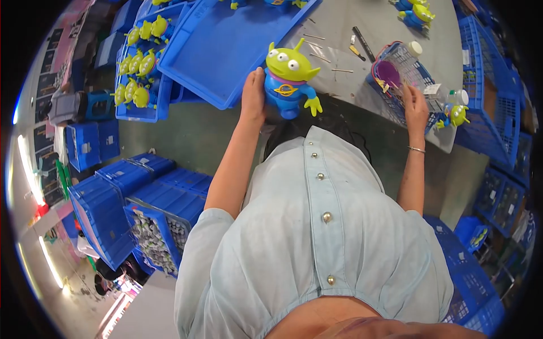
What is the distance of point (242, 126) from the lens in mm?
333

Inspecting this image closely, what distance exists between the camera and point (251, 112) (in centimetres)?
32.8

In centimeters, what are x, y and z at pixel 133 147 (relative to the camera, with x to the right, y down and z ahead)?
(-176.4, -30.3, 149.4)

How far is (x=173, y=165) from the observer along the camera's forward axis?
1362 millimetres

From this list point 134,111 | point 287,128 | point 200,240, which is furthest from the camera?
point 134,111

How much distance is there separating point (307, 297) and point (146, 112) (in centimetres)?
86.5

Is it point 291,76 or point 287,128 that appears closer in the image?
point 291,76

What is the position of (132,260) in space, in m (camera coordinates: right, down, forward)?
(-1.992, 1.172, 1.428)

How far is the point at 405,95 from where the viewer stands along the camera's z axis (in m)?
0.299

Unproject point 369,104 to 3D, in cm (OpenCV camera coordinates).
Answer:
(28.6, -22.4, 48.7)

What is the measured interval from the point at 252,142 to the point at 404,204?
0.370 m

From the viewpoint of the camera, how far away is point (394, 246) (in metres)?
0.139

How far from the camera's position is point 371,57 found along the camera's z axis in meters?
0.434

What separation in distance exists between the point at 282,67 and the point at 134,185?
133.0 cm

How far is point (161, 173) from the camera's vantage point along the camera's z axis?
1.230 m

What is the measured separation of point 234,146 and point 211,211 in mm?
134

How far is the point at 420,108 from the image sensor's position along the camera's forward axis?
0.963 feet

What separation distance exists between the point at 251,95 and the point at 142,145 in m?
1.867

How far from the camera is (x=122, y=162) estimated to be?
3.492 ft

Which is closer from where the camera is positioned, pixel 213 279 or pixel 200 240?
pixel 213 279

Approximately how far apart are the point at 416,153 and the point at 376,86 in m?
0.281

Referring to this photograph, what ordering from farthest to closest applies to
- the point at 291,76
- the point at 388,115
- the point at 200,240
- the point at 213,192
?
the point at 388,115 > the point at 213,192 > the point at 291,76 > the point at 200,240

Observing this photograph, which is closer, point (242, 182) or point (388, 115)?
point (242, 182)
